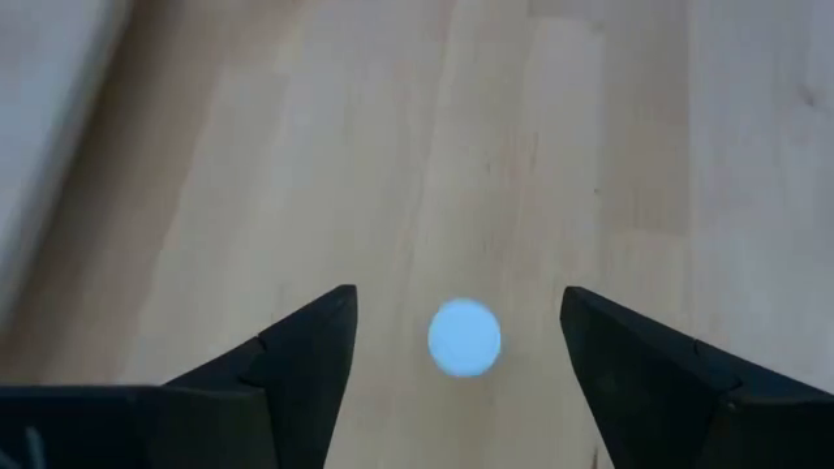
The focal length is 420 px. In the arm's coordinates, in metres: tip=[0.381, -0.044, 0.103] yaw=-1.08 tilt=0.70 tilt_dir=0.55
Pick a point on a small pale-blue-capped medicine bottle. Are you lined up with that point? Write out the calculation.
Small pale-blue-capped medicine bottle: pixel (464, 335)
Spot straight below the gripper: (456, 335)
Error right in the picture ≈ 0.003 m
Error up in the picture ≈ -0.001 m
Picture right, in the arm's axes = (cos(yaw), sin(yaw)) = (cos(-1.08), sin(-1.08)) = (0.471, -0.882)
Picture up, in the arm's axes = (-sin(yaw), cos(yaw)) = (0.882, 0.471)
Move = error right × picture right + error up × picture up = 0.003 × (0.471, -0.882) + (-0.001) × (0.882, 0.471) = (0.001, -0.003) m
Target = tip + move = (0.381, -0.044) + (0.001, -0.003) = (0.382, -0.047) m
Length of the move = √(0.001² + (-0.003)²) = 0.003 m
Lined up (within 0.02 m)? 0.003 < 0.02, so yes
